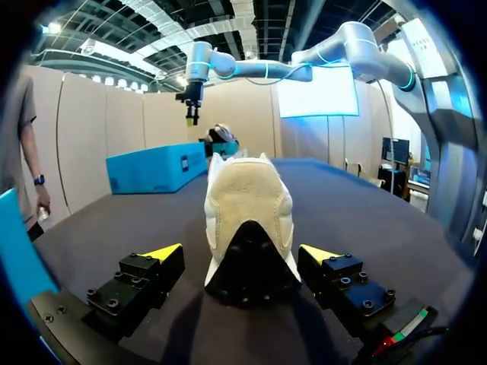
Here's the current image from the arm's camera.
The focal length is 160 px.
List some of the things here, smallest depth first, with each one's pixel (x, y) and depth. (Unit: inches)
1. white shoe: [240, 191]; 4.1 in
2. blue cardboard box: [168, 168]; 16.8 in
3. white display screen: [331, 91]; 54.1 in
4. chair: [378, 182]; 57.5 in
5. chair: [353, 169]; 67.3 in
6. blue cardboard box: [226, 150]; 78.4 in

